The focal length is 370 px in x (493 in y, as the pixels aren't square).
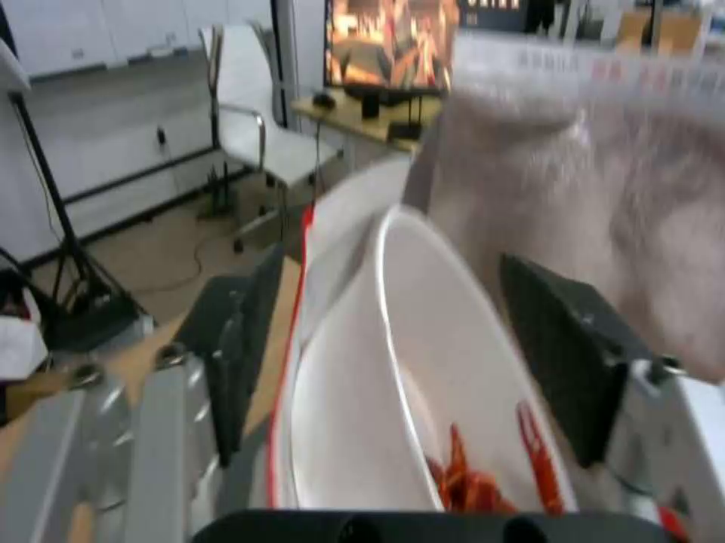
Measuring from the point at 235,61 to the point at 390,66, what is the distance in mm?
1328

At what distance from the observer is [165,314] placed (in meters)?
1.945

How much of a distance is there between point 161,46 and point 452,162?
2.467m

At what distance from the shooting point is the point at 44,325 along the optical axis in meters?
1.668

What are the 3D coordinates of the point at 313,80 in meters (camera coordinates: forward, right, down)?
(3.104, -0.414, -1.246)

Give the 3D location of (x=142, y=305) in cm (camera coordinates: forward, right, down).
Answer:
(200.2, -120.5, 12.0)

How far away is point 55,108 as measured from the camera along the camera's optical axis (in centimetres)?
207.1

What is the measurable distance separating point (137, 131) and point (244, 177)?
2.778ft

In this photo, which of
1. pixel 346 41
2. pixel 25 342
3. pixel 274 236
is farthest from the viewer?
pixel 274 236

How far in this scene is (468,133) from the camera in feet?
1.115

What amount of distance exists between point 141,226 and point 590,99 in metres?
2.863

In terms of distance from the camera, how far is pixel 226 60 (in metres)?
2.047

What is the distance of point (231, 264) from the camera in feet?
7.387

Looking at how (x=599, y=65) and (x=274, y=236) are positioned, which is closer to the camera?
(x=599, y=65)

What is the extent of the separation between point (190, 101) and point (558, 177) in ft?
9.467

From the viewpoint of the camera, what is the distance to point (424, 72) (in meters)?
1.143

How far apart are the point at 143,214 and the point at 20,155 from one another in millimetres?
684

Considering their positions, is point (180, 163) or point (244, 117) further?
point (180, 163)

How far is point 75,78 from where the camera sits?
210.6cm

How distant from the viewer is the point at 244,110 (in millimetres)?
1869

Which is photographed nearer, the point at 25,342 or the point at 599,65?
the point at 599,65

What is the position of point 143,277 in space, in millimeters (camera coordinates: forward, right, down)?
(2174, -1299, 5)

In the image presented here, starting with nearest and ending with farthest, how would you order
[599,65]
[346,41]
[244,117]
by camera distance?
[599,65] < [346,41] < [244,117]
